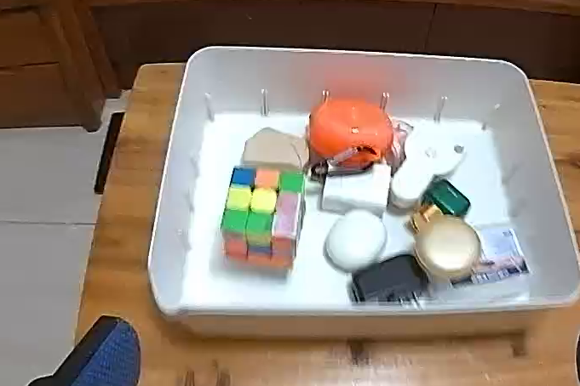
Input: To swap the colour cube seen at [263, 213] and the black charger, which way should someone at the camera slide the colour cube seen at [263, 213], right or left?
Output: Right
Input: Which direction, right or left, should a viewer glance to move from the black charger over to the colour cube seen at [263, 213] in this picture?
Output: Left
